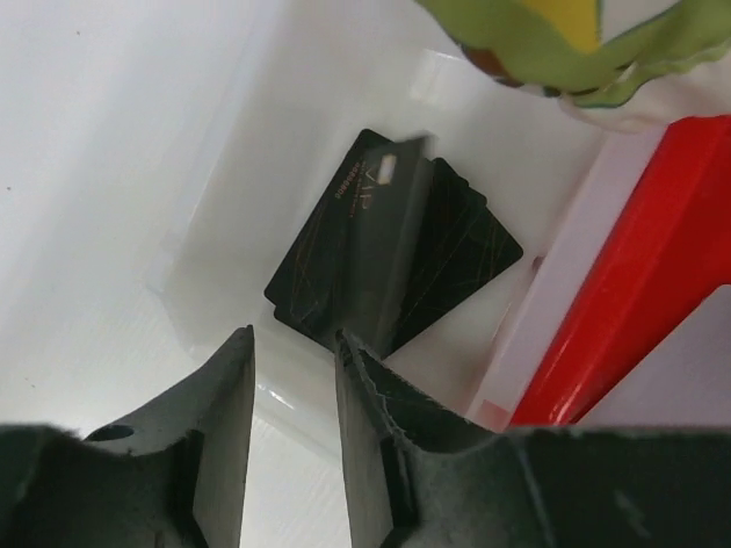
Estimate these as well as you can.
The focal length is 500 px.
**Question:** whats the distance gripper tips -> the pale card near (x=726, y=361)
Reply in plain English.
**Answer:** 146 millimeters, roughly.

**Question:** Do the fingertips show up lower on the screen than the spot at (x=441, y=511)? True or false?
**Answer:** False.

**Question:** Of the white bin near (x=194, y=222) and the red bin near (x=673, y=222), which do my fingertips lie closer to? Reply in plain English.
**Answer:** The white bin is nearest.

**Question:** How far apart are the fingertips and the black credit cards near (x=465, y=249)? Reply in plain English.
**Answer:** 91 millimeters from the fingertips.

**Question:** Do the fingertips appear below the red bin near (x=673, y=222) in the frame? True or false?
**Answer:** True.

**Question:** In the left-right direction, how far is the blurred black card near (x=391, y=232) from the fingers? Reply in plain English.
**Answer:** I'd say 40 millimeters to the right.

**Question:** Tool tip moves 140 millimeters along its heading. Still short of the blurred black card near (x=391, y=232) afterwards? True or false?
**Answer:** false

